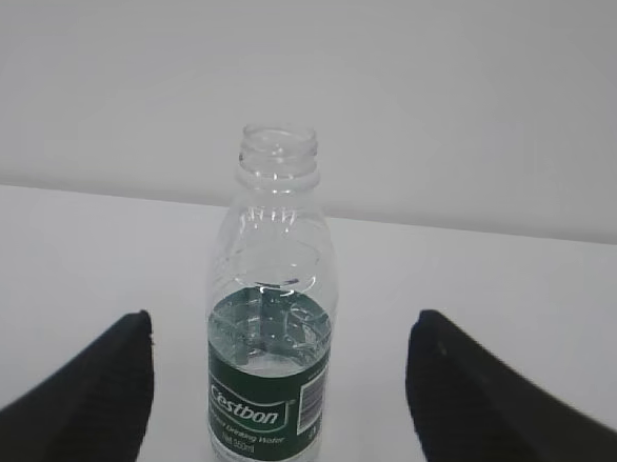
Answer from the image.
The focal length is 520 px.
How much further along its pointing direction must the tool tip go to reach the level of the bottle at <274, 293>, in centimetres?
7
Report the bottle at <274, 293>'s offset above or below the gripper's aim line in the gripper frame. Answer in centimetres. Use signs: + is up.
-4
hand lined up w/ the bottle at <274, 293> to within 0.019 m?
No
